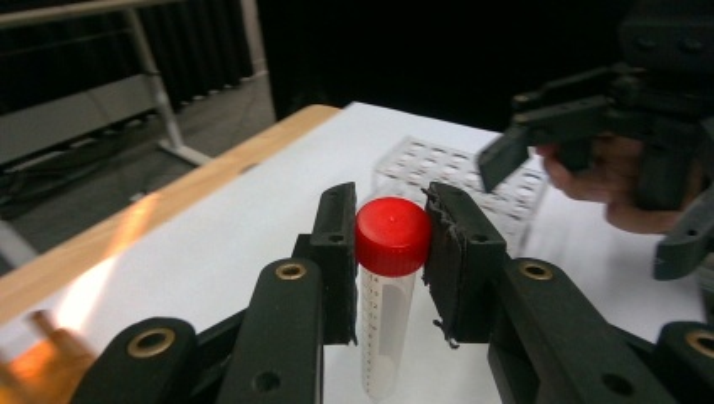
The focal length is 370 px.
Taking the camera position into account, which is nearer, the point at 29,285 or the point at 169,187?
the point at 29,285

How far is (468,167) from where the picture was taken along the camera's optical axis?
364 millimetres

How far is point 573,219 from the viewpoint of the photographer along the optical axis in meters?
0.401

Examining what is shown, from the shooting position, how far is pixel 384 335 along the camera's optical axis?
0.114 meters

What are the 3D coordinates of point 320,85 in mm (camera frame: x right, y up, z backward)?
(-154, 502, -1558)

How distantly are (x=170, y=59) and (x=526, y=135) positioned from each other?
2.330 metres

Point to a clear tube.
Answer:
[386, 324]

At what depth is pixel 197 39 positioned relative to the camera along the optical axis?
2.167 metres

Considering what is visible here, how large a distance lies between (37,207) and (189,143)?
68.0 cm

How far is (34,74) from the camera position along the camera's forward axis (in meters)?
1.559

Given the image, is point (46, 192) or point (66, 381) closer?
point (66, 381)

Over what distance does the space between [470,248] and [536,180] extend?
12.18 inches

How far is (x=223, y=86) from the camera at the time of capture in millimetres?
2430

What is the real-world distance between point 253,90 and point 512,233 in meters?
2.462

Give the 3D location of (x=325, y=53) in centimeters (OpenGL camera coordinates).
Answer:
(-12.0, 57.5, -140.2)

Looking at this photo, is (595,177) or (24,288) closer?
(595,177)

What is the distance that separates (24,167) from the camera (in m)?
1.682

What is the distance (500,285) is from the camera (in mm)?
71
